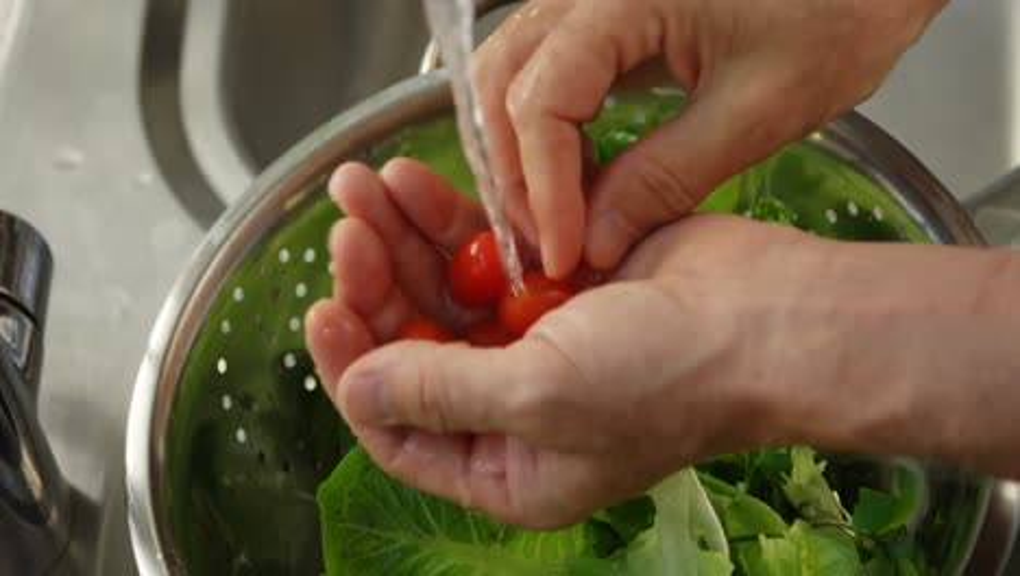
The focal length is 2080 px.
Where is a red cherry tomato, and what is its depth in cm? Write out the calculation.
Location: (476, 271)
Opposite edges: (474, 304), (482, 232)
Size in the image = √((482 - 474)² + (304 - 232)²) = 72 px
True size ≈ 2.5 cm
Distance = focal length · true size / size in the image = 2080 · 2.5 / 72 = 72.2 cm
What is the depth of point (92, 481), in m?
0.79
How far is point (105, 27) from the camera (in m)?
0.91
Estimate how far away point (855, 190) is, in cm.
73.6
